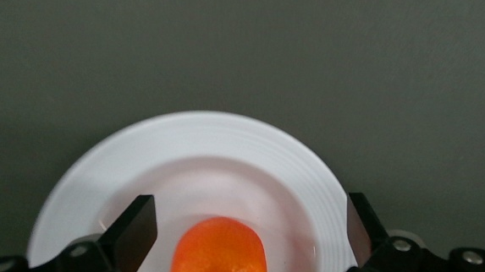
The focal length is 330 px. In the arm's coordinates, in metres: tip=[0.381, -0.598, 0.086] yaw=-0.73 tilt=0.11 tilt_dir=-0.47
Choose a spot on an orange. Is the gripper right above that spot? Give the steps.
Orange: at (219, 260)
Going straight down, the gripper lands at: (248, 173)
Gap right in the image ≈ -0.021 m
Gap up in the image ≈ -0.041 m
Image right, in the arm's axes = (cos(yaw), sin(yaw)) = (cos(-0.73), sin(-0.73)) = (0.745, -0.667)
Image up, in the arm's axes = (-sin(yaw), cos(yaw)) = (0.667, 0.745)
Move = gap right · image right + gap up · image up = -0.021 · (0.745, -0.667) + (-0.041) · (0.667, 0.745) = (-0.043, -0.017) m
Goal = tip + move = (0.381, -0.598) + (-0.043, -0.017) = (0.338, -0.615) m
Distance to move = √((-0.043)² + (-0.017)²) = 0.046 m
Lined up (within 0.02 m)? 0.046 ≥ 0.02, so no
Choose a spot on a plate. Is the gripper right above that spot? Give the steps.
Plate: at (212, 131)
Going straight down, the gripper lands at: (248, 173)
Gap right in the image ≈ -0.025 m
Gap up in the image ≈ 0.033 m
Image right, in the arm's axes = (cos(yaw), sin(yaw)) = (cos(-0.73), sin(-0.73)) = (0.745, -0.667)
Image up, in the arm's axes = (-sin(yaw), cos(yaw)) = (0.667, 0.745)
Move = gap right · image right + gap up · image up = -0.025 · (0.745, -0.667) + 0.033 · (0.667, 0.745) = (0.003, 0.041) m
Goal = tip + move = (0.381, -0.598) + (0.003, 0.041) = (0.384, -0.557) m
Distance to move = √(0.003² + 0.041²) = 0.041 m
Lined up (within 0.02 m)? 0.041 ≥ 0.02, so no
